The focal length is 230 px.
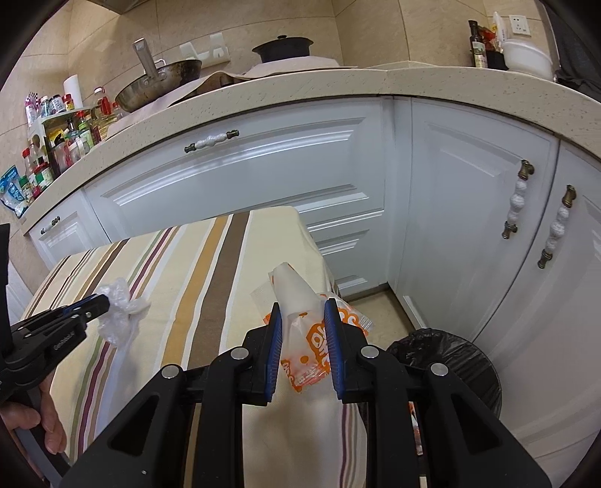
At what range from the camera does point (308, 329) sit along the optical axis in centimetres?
12.0

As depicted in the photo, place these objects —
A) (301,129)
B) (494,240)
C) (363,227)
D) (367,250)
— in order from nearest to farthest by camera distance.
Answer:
1. (494,240)
2. (301,129)
3. (363,227)
4. (367,250)

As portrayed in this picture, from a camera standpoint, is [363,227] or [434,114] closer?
[434,114]

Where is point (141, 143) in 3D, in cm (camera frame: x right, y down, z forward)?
(-34.3, -22.9, 35.6)

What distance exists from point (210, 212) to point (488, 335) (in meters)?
0.67

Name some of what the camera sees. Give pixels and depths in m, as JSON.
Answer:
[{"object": "orange-printed wrapper", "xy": [301, 330], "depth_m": 0.120}, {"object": "black-lined bin", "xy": [466, 353], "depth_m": 0.329}]

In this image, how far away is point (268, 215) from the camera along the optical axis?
34.9 cm

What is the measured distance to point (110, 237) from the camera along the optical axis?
47.7 cm

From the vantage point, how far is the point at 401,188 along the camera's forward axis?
552 mm

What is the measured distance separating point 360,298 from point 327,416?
30.43 inches

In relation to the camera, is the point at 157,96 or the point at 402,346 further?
the point at 157,96

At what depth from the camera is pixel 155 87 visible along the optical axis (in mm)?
425

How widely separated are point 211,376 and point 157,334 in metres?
0.18

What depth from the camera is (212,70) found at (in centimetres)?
68.4

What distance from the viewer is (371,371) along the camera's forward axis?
70 millimetres

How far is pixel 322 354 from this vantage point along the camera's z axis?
0.12 meters

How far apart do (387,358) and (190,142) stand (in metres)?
0.50

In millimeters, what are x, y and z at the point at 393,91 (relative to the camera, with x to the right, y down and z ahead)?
(198, -356, 389)
